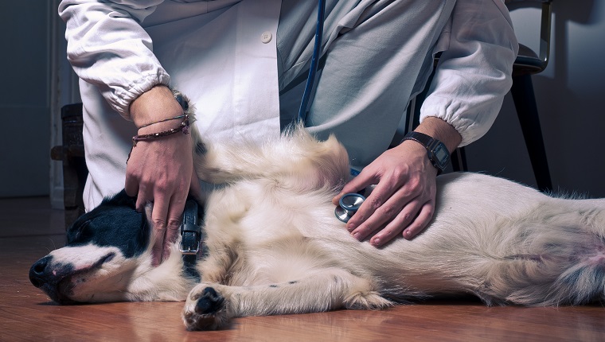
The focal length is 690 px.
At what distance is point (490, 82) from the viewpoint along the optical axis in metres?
1.50

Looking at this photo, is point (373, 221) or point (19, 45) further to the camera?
point (19, 45)

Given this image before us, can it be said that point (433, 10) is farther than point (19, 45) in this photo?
No

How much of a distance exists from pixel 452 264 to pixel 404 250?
90 mm

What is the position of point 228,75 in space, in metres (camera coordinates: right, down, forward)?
(-0.16, -0.20, 1.48)

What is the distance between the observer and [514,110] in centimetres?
279

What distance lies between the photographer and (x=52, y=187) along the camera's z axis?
4.50 metres

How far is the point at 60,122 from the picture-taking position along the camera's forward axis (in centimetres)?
459

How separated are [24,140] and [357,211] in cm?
420

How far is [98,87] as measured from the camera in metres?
1.45

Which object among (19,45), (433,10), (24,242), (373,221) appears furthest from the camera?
(19,45)

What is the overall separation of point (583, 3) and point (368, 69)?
1.44 metres

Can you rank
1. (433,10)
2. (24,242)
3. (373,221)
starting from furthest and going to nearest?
(24,242) → (433,10) → (373,221)

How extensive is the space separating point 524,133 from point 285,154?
1.31m

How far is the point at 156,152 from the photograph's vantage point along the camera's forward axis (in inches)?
47.0

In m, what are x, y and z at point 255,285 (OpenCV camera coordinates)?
(-0.08, 0.19, 1.17)

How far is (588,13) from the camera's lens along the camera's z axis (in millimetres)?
2586

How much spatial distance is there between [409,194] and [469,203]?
132 mm

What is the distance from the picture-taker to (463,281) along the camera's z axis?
1250 millimetres

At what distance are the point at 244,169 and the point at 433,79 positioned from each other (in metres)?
0.48

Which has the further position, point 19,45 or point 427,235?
point 19,45

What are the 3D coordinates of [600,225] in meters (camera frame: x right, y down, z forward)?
(0.54, 0.10, 1.27)

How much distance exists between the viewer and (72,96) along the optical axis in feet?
14.1
